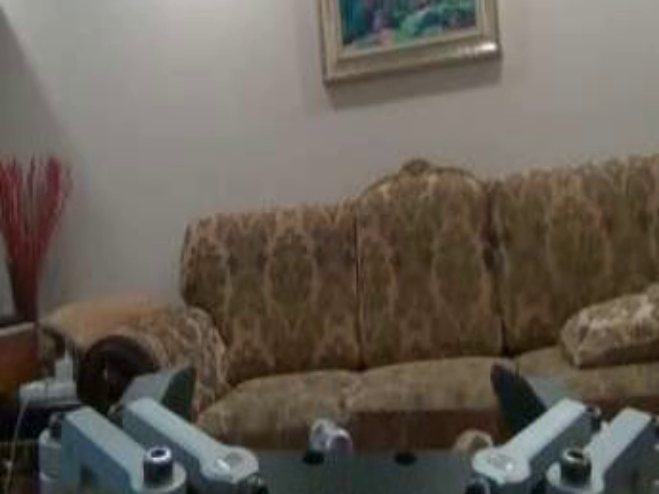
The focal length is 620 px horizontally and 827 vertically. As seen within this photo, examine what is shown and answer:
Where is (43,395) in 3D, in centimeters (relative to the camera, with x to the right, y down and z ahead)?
(-99.7, 38.4, 216.4)

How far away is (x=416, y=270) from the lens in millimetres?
2457

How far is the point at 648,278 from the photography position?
228.1cm

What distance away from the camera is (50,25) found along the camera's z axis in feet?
9.840

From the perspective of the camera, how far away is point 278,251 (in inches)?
100.72

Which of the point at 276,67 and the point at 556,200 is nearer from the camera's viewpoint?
the point at 556,200

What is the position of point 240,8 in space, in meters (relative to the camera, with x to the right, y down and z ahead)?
(-0.424, -0.850, 2.875)

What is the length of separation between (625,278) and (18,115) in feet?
9.167

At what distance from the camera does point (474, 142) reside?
9.003ft

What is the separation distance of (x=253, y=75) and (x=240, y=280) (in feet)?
2.534

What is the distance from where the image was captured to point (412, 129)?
2.779 metres

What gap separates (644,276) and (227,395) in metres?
1.535

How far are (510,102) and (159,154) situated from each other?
5.340 ft

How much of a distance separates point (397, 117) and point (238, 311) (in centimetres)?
95.8

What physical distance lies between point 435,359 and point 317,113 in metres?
1.011

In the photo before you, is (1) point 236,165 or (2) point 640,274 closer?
(2) point 640,274

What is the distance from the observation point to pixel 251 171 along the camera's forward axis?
288.0cm

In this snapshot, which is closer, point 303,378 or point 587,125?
point 303,378

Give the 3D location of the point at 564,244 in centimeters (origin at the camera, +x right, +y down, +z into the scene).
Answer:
(87.3, -1.3, 234.6)

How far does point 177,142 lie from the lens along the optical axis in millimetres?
2925

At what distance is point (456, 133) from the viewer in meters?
2.754
